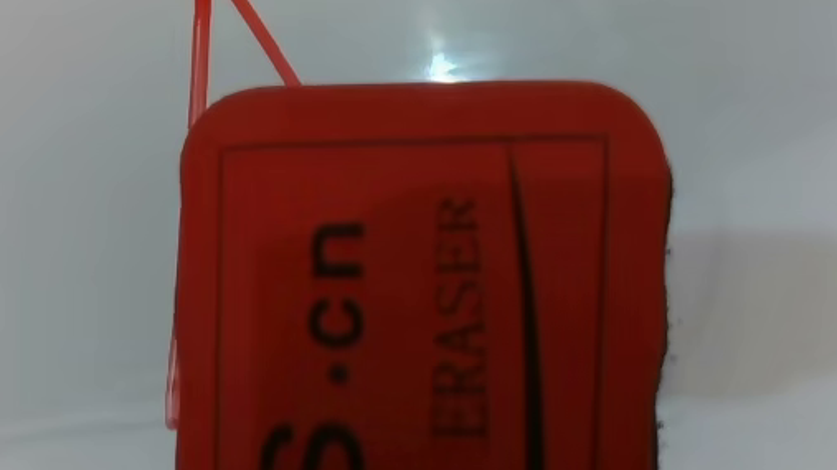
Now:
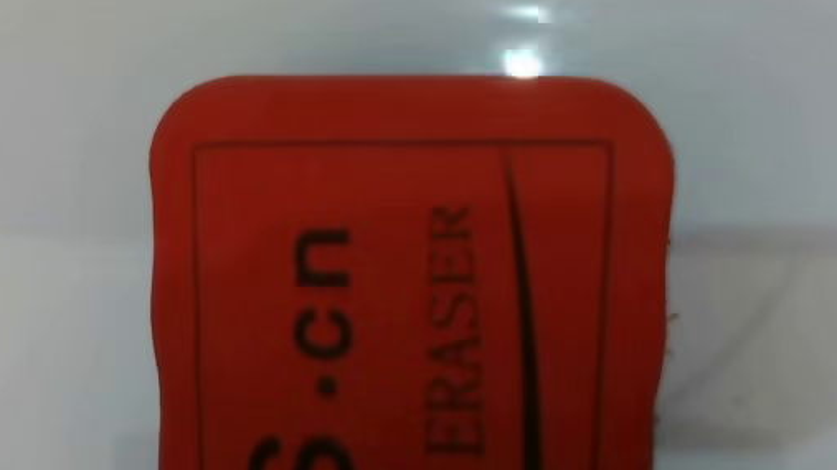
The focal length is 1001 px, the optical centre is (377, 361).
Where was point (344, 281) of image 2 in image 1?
moved
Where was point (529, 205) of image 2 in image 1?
moved
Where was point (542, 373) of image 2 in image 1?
moved
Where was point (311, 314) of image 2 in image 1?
moved
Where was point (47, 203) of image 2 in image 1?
out of view
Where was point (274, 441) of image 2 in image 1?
moved
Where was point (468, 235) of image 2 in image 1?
moved
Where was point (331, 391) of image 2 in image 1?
moved
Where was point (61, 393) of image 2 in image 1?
out of view
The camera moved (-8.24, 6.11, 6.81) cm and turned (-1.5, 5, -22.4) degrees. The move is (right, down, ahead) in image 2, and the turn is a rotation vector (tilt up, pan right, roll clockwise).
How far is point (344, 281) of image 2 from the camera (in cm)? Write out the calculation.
Same point in image 1: it moved, so can't triangulate
Depth ≈ 10.1 cm
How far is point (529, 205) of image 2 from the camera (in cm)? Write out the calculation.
Same point in image 1: it moved, so can't triangulate
Depth ≈ 9.9 cm
